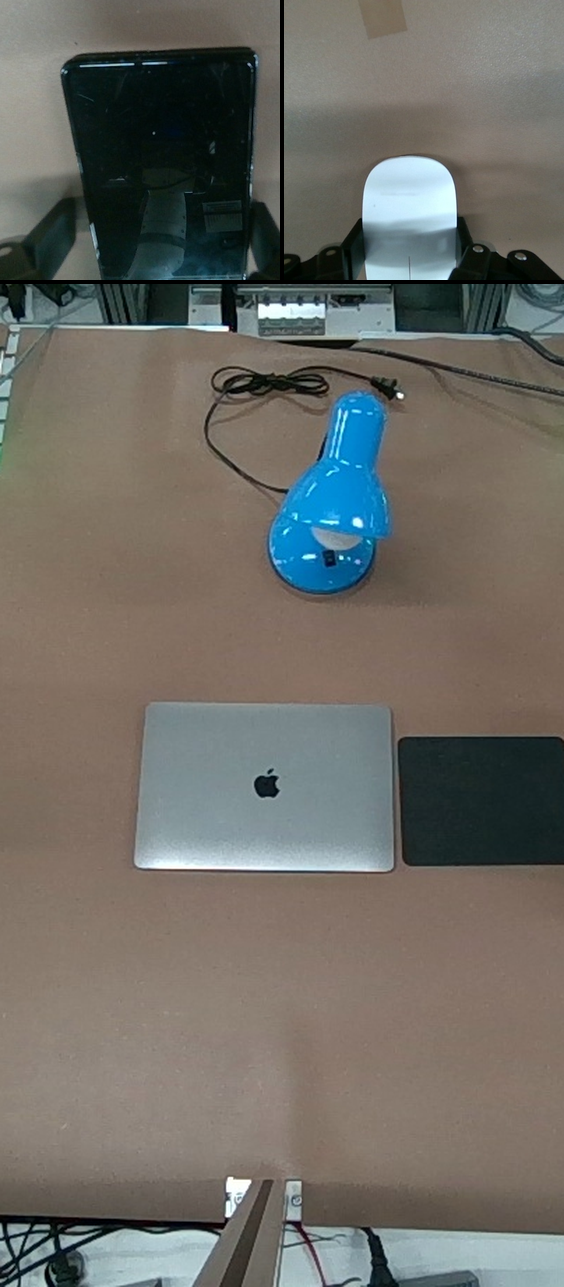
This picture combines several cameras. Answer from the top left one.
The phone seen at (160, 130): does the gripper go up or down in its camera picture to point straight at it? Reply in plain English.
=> Up, as the camera sees it.
